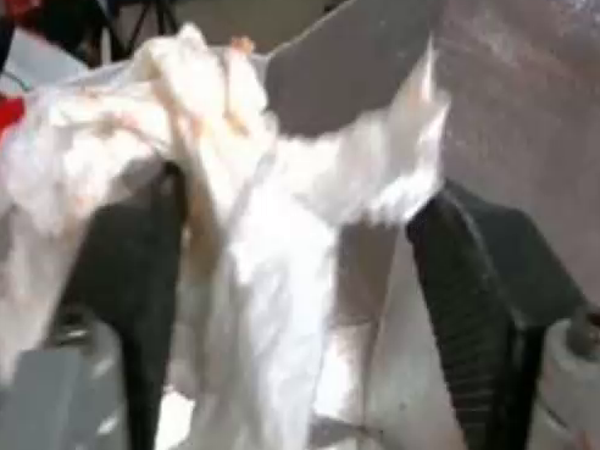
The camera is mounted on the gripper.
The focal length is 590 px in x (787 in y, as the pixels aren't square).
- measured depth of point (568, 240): 0.27m
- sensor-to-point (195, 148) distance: 0.13m
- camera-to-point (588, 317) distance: 0.09m
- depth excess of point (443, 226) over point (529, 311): 0.02m
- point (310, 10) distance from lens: 2.84m
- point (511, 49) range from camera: 0.25m
